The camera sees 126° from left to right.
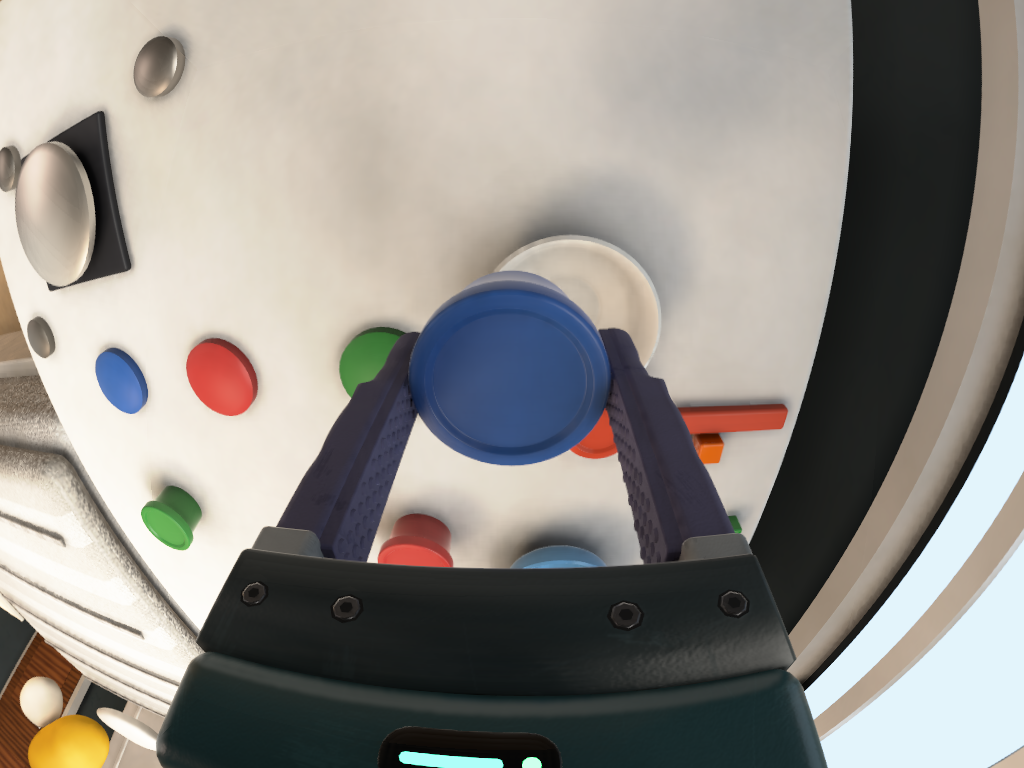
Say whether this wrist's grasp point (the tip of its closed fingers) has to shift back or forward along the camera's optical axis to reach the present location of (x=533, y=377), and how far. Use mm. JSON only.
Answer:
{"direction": "back", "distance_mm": 36}

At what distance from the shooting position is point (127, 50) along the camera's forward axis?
172 mm

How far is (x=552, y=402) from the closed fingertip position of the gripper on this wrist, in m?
0.038

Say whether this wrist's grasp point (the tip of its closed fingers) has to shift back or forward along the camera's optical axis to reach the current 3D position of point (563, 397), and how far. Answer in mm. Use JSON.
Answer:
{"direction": "back", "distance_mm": 33}

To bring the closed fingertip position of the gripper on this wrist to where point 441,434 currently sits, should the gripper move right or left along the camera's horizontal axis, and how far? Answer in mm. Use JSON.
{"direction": "left", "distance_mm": 22}

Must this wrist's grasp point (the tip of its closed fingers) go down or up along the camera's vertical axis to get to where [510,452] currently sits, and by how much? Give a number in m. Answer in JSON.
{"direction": "down", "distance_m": 0.033}

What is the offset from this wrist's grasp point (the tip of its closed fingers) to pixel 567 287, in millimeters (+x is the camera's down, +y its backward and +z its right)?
(-41, -82, 30)

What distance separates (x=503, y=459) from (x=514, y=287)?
0.181 feet

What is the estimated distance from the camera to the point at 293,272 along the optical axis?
25.5cm

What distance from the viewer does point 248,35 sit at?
181 millimetres

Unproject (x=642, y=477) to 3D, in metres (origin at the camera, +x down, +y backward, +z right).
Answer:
(0.020, -0.097, 0.028)

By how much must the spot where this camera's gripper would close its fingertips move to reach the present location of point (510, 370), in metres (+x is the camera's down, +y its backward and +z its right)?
(0.008, 0.037, -0.001)

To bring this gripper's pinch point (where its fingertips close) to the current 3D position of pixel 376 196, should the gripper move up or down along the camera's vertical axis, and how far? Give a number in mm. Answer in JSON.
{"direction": "up", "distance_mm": 90}

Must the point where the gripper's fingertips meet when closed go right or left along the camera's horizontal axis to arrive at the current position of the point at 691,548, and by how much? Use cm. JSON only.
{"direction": "right", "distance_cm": 3.1}

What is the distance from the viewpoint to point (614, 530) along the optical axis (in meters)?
0.355

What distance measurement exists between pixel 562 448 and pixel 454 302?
0.183ft

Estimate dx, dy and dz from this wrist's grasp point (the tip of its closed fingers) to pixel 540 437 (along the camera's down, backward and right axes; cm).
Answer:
(2.8, 2.5, 0.8)

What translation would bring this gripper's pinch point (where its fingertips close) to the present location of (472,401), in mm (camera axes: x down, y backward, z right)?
(17, 31, -12)

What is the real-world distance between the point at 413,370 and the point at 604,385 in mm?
54

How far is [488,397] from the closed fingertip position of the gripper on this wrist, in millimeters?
37
